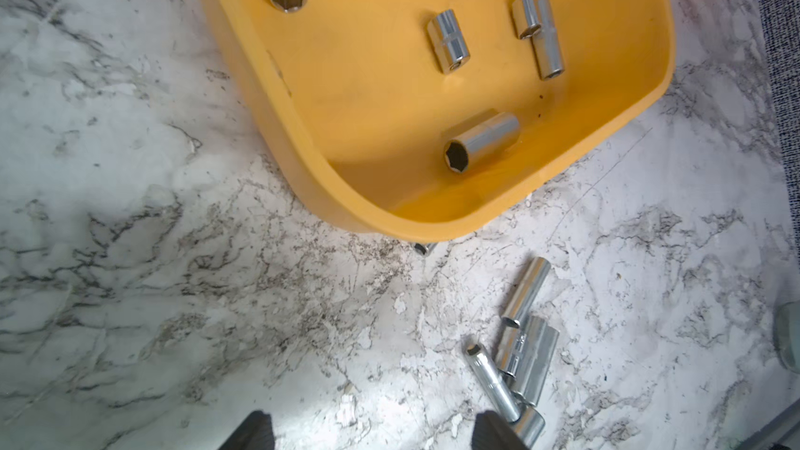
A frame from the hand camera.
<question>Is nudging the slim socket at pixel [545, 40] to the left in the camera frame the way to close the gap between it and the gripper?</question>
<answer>Yes.</answer>
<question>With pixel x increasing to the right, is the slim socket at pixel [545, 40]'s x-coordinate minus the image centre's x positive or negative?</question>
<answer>Positive.</answer>
